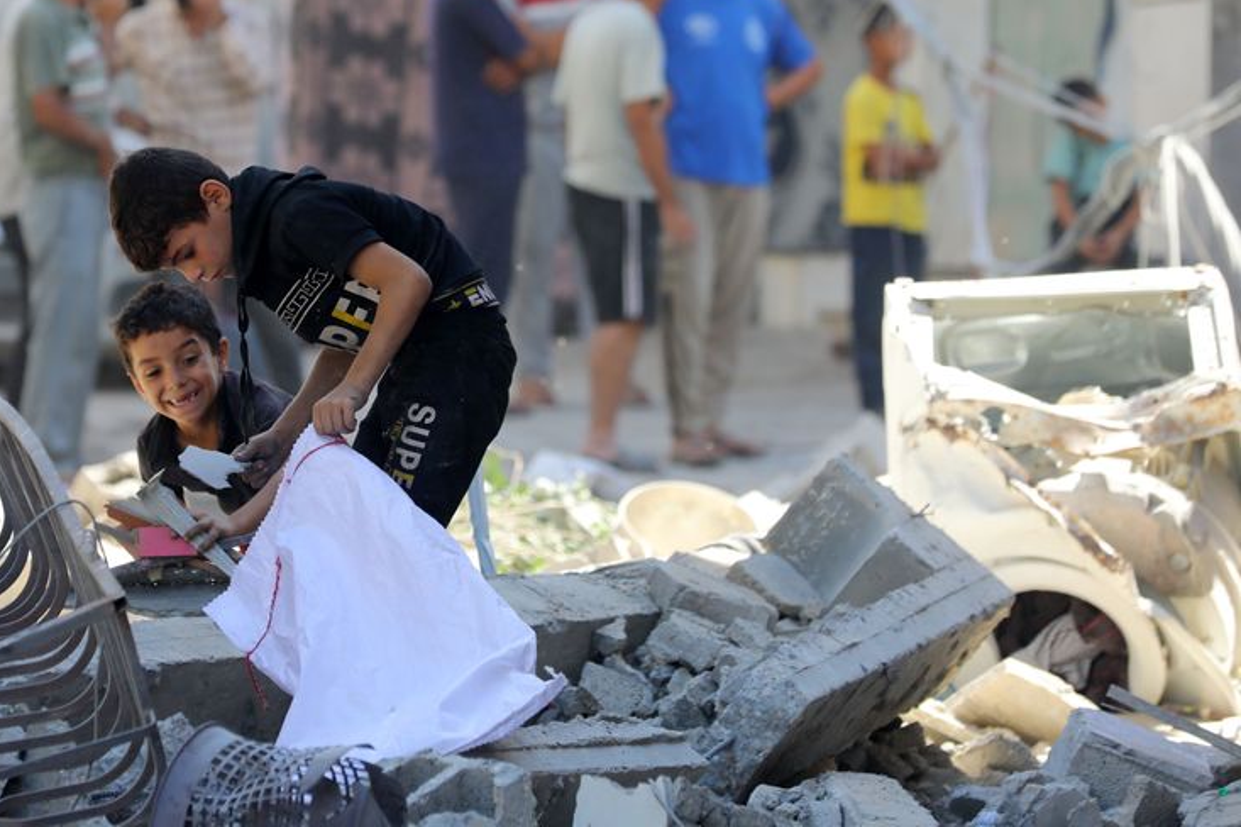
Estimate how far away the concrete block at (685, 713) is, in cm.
1021.1
